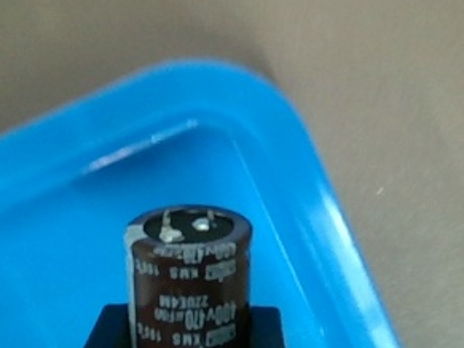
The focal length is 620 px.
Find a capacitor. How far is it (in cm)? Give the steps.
Pixel: (185, 315)
Edges: (129, 317), (247, 317)
Span in the image = 247 − 129 = 118 px
Actual span ≈ 2.8 cm
Distance = focal length × actual span / span in the image = 620 × 2.8 / 118 = 14.7 cm
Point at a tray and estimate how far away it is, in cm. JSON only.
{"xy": [334, 221], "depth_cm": 19.3}
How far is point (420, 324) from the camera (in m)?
0.231
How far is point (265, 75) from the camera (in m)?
0.215
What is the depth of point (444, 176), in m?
0.219
